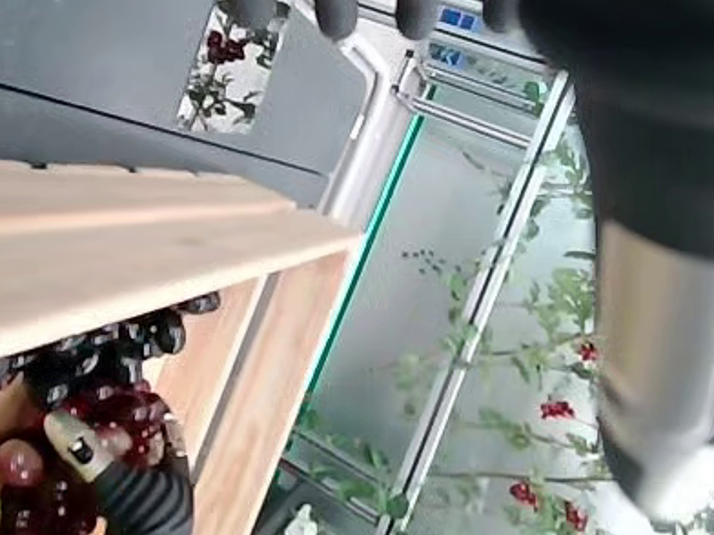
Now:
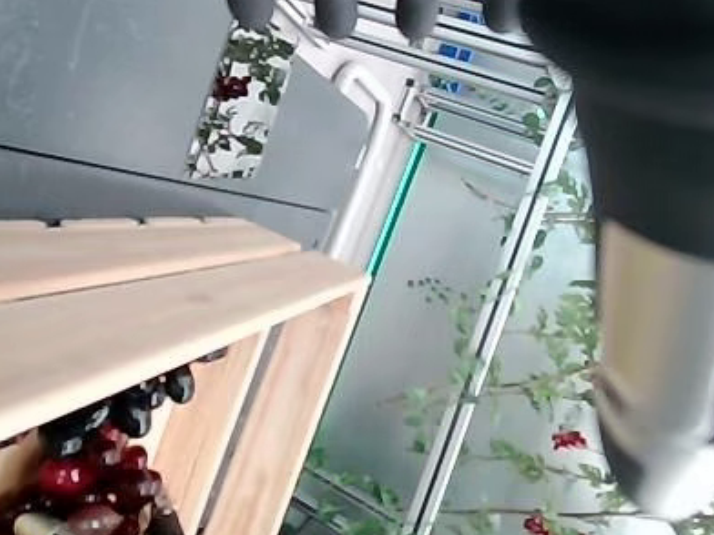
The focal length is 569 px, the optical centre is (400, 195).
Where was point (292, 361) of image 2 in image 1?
[285, 317]
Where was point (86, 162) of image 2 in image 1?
[72, 104]
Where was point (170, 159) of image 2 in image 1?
[160, 109]
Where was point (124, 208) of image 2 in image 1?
[114, 156]
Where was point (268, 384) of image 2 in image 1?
[261, 341]
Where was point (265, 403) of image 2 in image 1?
[257, 359]
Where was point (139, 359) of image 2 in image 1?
[123, 293]
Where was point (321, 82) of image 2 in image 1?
[318, 38]
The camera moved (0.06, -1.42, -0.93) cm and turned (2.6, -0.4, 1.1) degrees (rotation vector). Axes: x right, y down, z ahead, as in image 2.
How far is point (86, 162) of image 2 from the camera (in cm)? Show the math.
In image 1: (72, 104)
Lens distortion: small
With the camera's turn undone = (72, 104) rotated by (-2.6, 0.4, -1.1) degrees = (78, 137)
Parallax in y = 137 - 162 = -25 px
Pixels from centre = 137 - 195 = -58 px
Depth = (focal length · move down - pixels from centre · move ahead) / parallax = (569 · (-1.42) - (-58) · (-0.93)) / (-25) = (-807.98 - 53.94) / (-25) = -861.92 / (-25) = 34.5 cm
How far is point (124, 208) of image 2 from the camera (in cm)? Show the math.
In image 1: (114, 156)
Lens distortion: small
With the camera's turn undone = (114, 156) rotated by (-2.6, 0.4, -1.1) degrees = (119, 187)
Parallax in y = 187 - 208 = -21 px
Pixels from centre = 187 - 195 = -8 px
Depth = (focal length · move down - pixels from centre · move ahead) / parallax = (569 · (-1.42) - (-8) · (-0.93)) / (-21) = (-807.98 - 7.44) / (-21) = -815.42 / (-21) = 38.8 cm
